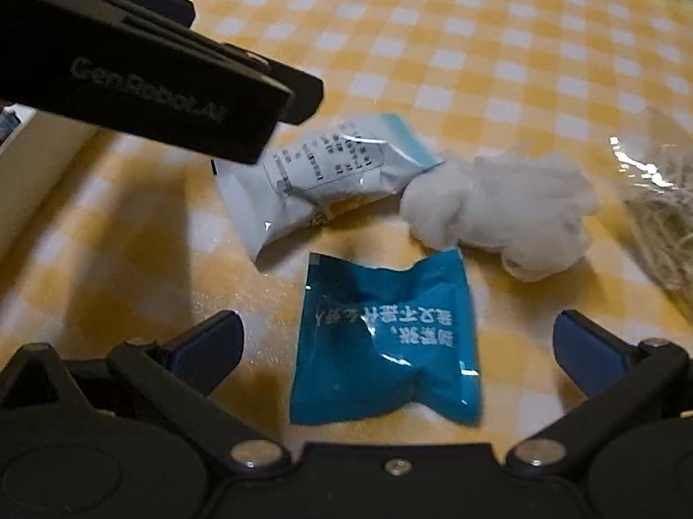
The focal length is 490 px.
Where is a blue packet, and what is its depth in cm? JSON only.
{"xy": [386, 340], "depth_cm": 15.9}
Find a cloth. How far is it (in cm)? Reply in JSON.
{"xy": [497, 44], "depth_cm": 29.8}
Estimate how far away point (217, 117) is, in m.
0.110
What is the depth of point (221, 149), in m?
0.115
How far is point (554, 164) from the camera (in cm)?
17.0
